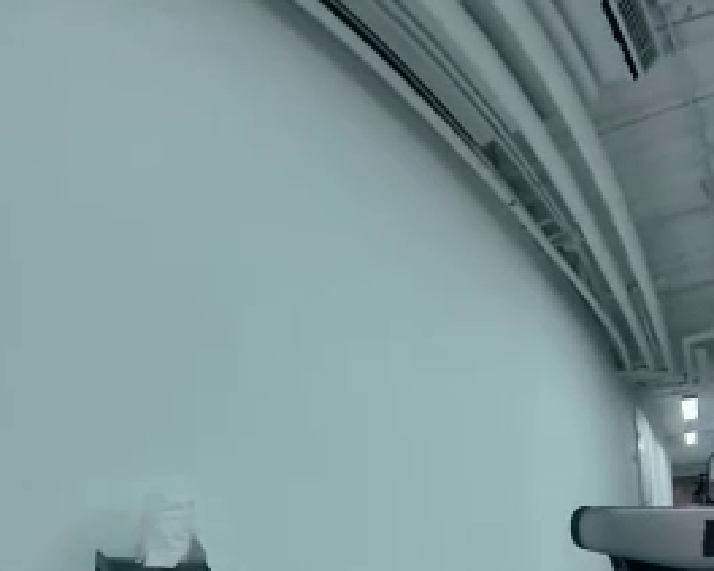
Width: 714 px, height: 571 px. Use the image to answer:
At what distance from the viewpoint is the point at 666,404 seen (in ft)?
14.363

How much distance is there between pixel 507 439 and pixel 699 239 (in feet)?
7.214

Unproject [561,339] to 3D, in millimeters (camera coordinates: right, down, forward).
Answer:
(1164, 256, 2198)

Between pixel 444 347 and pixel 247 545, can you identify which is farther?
pixel 444 347

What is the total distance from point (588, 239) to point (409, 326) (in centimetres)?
139.1

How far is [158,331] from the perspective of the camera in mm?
628

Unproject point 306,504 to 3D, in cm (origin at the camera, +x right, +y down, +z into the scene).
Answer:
(-10.0, 40.4, 68.5)

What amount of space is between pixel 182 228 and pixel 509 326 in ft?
4.470

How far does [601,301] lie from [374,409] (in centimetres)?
241.5

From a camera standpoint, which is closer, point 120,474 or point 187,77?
point 120,474

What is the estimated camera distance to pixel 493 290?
5.445 ft

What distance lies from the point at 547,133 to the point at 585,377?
1.647 m

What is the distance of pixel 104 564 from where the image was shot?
376 mm

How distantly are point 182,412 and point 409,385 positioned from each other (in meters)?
0.616

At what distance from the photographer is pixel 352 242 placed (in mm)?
1080

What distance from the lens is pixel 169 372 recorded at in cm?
61.2

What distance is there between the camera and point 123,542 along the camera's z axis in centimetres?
44.6

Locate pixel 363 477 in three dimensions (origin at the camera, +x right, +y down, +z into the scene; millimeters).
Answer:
(13, 410, 812)

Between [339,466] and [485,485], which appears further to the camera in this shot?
[485,485]

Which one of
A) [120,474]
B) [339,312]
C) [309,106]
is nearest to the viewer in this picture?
[120,474]

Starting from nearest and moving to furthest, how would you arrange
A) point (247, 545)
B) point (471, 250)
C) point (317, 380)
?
point (247, 545) → point (317, 380) → point (471, 250)

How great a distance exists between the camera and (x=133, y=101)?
0.759 m

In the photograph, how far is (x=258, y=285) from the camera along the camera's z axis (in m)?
0.811
